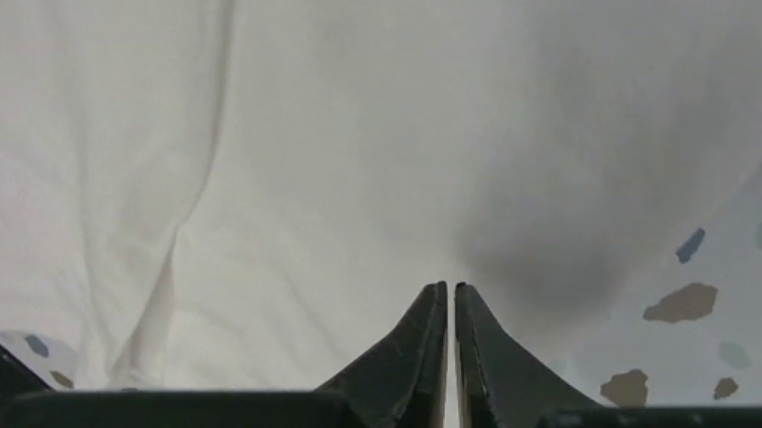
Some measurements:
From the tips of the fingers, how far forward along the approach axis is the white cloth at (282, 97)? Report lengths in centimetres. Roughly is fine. Approx. 4 centimetres.
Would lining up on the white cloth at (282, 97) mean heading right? No.
